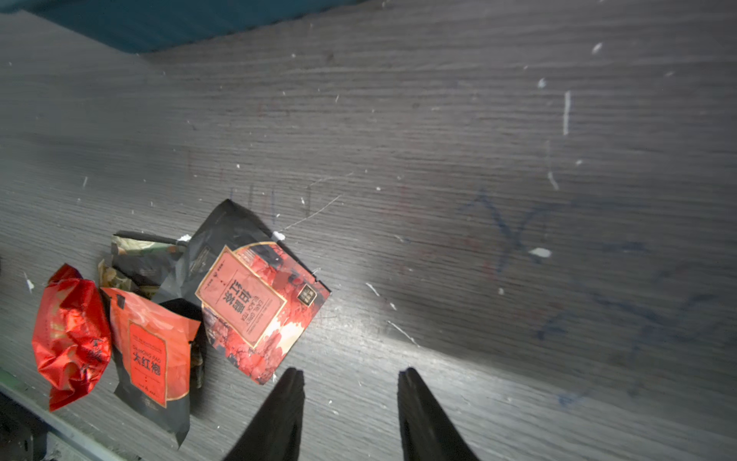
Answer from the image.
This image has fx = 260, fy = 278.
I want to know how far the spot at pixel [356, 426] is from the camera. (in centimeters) 14.9
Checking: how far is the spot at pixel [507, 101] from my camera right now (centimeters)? 11.4
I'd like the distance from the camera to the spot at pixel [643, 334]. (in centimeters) 10.5
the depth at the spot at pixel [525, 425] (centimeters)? 12.1
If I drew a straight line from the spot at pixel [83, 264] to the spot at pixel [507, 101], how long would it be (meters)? 0.329
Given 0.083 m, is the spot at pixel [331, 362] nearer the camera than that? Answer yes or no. no
